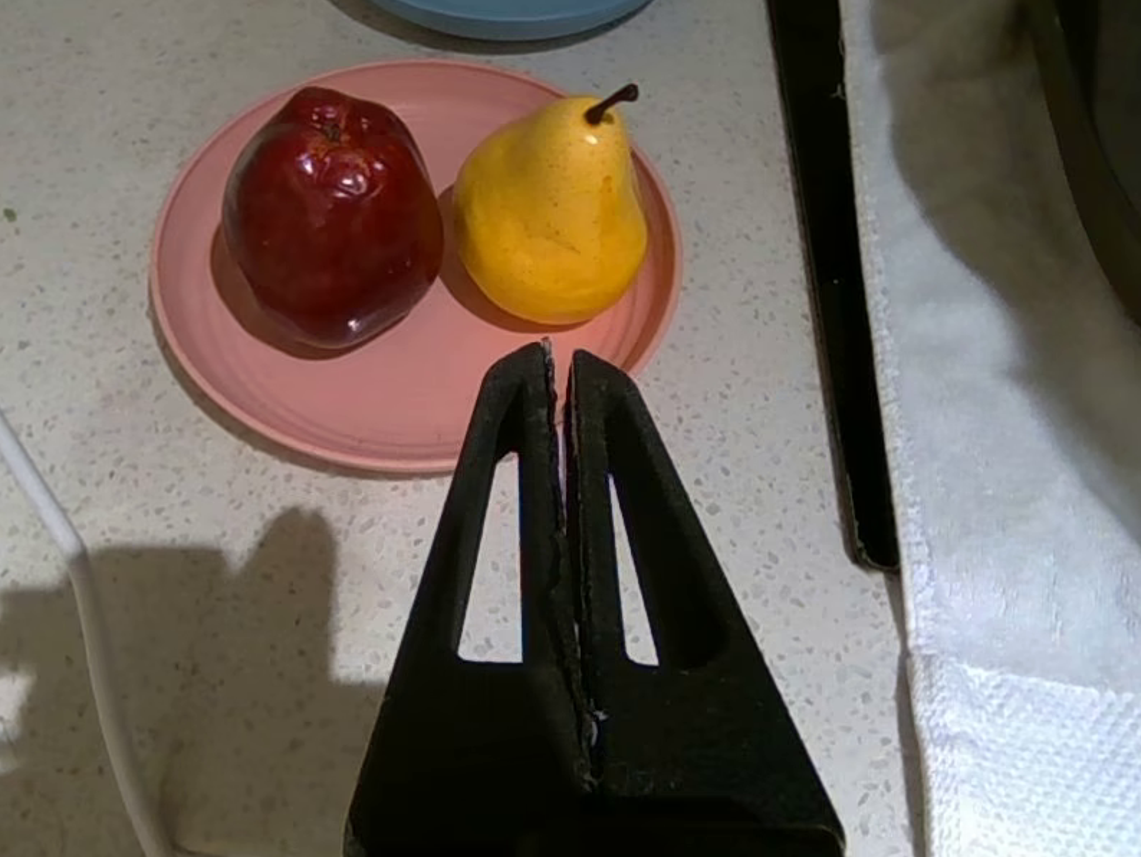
Where would the red apple be in the camera's coordinate system (x right, y down, z forward)? Give x, y, z in mm. Answer: (-39, -72, 290)
Taking the camera as the origin, where is the yellow pear? Express it as x, y, z in mm along x right, y down, z forward. Answer: (29, -77, 303)
